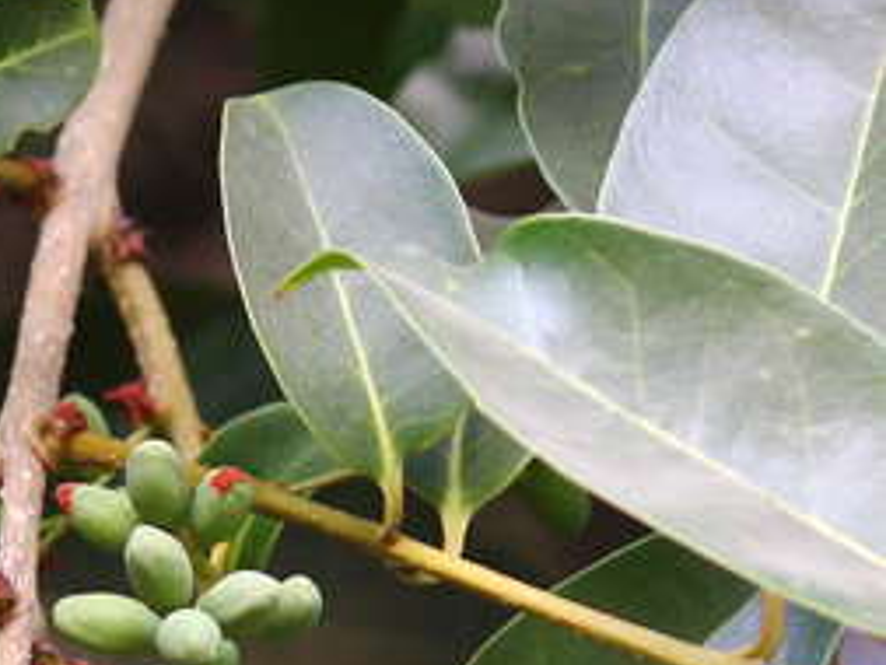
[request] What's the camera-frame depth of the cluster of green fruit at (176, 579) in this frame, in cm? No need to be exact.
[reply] 56 centimetres
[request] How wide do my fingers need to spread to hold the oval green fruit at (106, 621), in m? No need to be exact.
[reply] 0.01 metres
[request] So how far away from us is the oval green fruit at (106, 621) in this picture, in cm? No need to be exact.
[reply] 57 centimetres
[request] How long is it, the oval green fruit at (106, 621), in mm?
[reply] 16 millimetres
